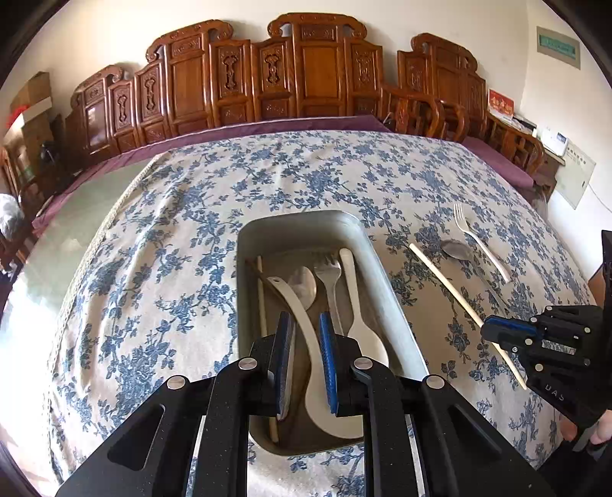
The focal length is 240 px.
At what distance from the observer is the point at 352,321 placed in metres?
0.215

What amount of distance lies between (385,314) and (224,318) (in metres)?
0.153

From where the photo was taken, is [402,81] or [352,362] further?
[402,81]

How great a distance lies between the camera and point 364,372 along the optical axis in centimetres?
7.3

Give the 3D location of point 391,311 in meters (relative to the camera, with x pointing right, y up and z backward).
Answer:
(0.070, -0.042, -0.180)

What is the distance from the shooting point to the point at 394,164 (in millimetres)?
446

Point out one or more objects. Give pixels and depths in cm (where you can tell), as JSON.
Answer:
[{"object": "white ladle", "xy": [306, 337], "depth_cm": 18.6}, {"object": "grey rectangular bin", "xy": [382, 277], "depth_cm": 19.0}, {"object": "cream chopstick", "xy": [451, 289], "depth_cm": 23.4}, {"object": "glass-topped table", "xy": [57, 237]}, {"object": "blue-flowered tablecloth", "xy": [190, 228], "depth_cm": 31.1}, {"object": "metal spoon", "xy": [456, 249], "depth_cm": 27.8}]

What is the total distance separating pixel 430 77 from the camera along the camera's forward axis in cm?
92.9

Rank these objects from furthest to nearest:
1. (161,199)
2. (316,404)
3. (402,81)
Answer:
(402,81) > (161,199) > (316,404)

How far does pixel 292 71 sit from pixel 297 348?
50.33 inches

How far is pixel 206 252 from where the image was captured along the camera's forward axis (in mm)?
280

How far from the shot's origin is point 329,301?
8.87 inches

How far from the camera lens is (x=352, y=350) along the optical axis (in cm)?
9.0

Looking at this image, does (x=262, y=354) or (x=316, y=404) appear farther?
(x=316, y=404)

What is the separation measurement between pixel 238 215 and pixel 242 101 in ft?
3.392

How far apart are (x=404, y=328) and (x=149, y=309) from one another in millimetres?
260

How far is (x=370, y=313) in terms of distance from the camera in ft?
0.727

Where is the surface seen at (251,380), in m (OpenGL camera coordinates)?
(-0.019, -0.042, -0.073)
